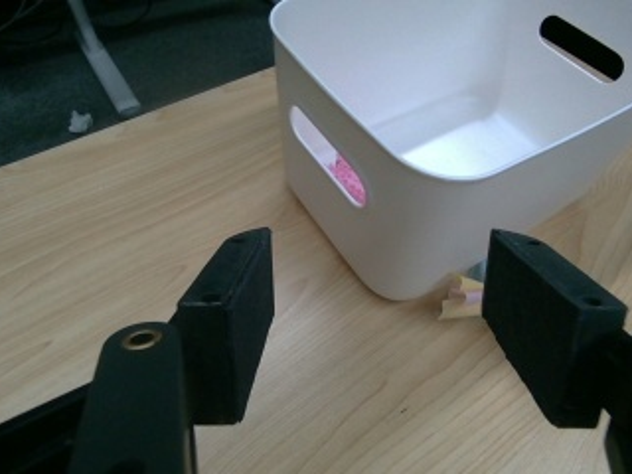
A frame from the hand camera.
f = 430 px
### From the camera, how far is the doll at (461, 297) (meters)?
0.275 metres.

### Compared with point (145, 182), is point (222, 48) farther from the camera?
Yes.

### how far away is point (360, 313) from the camera in this shot
Answer in meters.
0.313 metres.

### Check whether the distance from the camera to point (40, 202) exceeds 0.5 metres.
No.

### If I drew a straight line from point (360, 313) to the doll at (461, 297), how long would it be (meters)?
0.074 metres.

### Estimate the distance from the camera to point (607, 403). Answer in meters.
0.068 metres.

### Point (255, 50) further away than point (293, 42)?
Yes.

### Using depth, how far is point (607, 403) from point (293, 42) (meters)?
0.285 metres.

